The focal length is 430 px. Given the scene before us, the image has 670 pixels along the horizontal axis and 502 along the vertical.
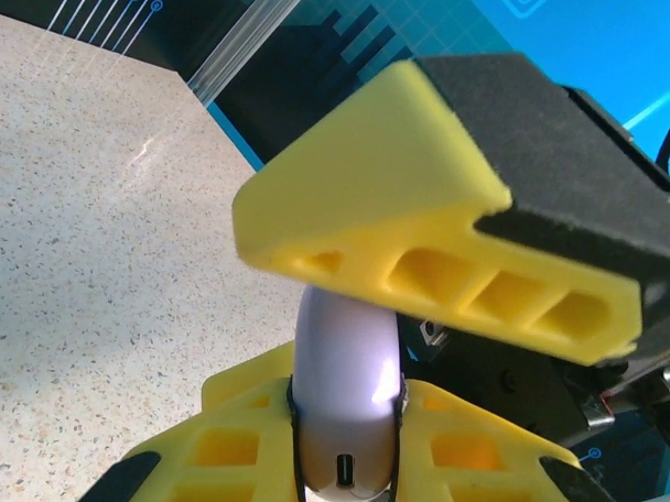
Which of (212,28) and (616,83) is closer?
(616,83)

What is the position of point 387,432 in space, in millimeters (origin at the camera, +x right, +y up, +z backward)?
(9, -32, -74)

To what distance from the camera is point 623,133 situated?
69 millimetres

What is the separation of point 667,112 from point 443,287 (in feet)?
2.252

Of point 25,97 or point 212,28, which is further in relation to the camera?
point 212,28

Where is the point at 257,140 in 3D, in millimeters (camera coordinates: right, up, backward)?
(-138, 197, -766)

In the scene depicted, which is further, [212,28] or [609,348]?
[212,28]

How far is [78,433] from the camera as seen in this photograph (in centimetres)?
25.2

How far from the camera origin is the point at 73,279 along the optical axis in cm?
31.6

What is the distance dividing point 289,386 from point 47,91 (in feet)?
1.577

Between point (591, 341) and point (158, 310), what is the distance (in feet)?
1.147

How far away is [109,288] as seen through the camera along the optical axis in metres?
0.335

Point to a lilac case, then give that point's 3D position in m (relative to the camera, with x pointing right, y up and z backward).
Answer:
(347, 383), at (0.002, -0.023, -0.074)

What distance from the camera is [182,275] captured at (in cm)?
40.7

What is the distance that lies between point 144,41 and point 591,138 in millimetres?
688

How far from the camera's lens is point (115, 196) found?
1.332 feet

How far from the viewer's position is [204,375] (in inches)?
13.77

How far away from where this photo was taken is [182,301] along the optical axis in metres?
0.386
